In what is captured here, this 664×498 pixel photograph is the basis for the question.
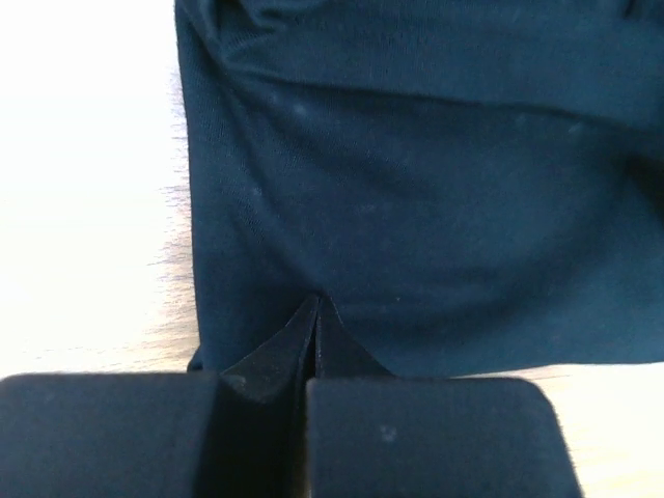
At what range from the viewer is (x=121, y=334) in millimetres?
142

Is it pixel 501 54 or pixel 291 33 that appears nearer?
pixel 291 33

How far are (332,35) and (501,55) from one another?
0.199 ft

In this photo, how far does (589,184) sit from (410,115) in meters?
0.086

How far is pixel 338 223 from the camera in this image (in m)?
0.145

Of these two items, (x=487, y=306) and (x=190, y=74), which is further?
(x=487, y=306)

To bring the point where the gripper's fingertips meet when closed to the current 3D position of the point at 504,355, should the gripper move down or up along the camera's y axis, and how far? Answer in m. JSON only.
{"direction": "down", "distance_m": 0.029}

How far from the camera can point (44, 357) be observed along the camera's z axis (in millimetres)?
138

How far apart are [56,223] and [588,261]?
7.98 inches

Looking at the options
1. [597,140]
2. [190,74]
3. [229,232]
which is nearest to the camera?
[190,74]

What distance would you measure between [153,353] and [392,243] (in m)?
0.097

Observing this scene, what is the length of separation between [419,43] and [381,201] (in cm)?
5.3

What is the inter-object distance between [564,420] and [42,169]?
270 mm

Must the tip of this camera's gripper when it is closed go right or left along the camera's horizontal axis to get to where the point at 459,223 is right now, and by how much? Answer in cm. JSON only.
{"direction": "right", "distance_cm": 5.4}

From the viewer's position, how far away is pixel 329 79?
0.412ft

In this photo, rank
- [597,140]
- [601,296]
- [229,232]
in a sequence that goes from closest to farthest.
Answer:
[229,232], [597,140], [601,296]

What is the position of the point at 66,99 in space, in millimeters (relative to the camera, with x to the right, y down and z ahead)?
(-75, -44, 112)

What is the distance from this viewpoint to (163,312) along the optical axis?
0.143 metres

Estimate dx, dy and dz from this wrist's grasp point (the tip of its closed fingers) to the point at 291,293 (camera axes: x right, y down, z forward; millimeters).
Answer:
(-10, -2, 0)

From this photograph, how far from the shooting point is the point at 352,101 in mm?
131

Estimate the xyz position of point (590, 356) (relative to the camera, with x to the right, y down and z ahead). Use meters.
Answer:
(0.125, 0.050, 0.197)

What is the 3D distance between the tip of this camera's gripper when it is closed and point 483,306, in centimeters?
7.2

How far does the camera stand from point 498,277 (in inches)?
6.61

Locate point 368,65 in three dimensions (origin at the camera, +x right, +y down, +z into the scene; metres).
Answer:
(0.011, -0.060, 0.127)

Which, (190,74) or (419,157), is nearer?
(190,74)

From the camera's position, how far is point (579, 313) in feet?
0.591

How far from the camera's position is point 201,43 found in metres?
0.113
